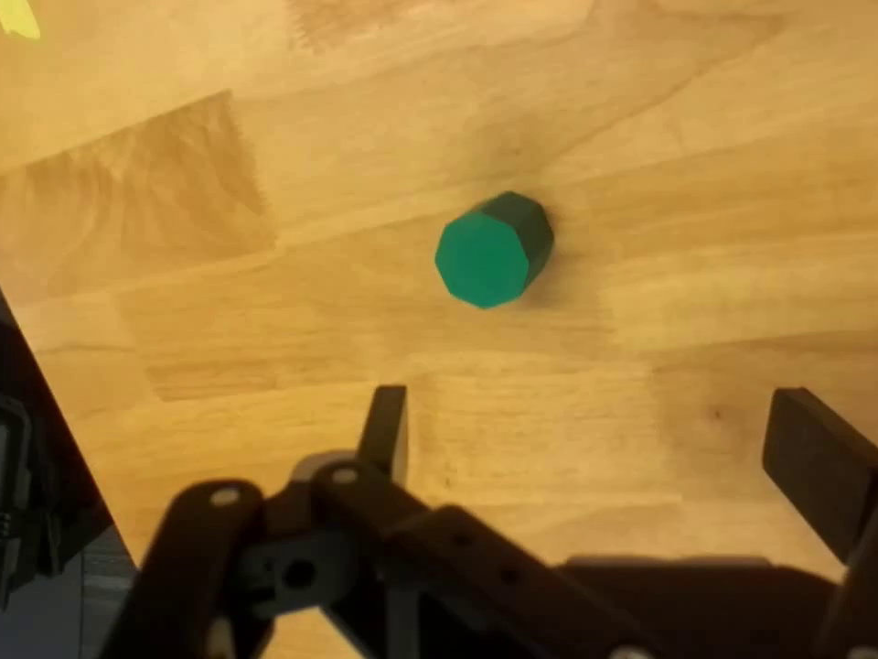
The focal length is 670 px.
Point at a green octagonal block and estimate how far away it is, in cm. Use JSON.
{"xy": [483, 258], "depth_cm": 25.9}
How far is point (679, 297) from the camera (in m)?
0.28
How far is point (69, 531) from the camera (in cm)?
149.5
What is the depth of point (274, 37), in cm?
29.7
